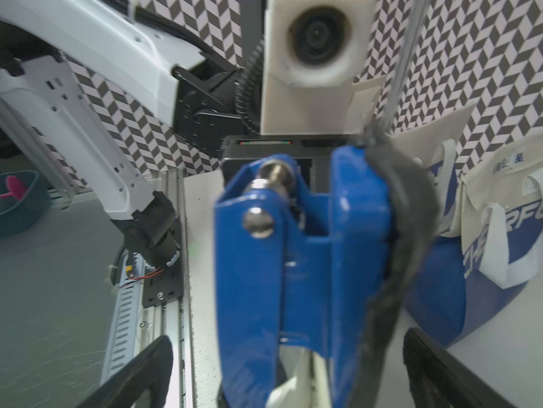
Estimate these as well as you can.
From the lens, pixel (403, 18) is about 609 mm away.
The camera's distance to pixel (12, 242) comes out to 493 mm.
When pixel (195, 249) and pixel (467, 313) are compared by distance to the camera, the closer is pixel (467, 313).
Pixel (39, 21) sits 201 mm from the camera.
Pixel (176, 49) sits 204 mm from the camera.
The camera is separated from pixel (68, 121) by 271 mm.
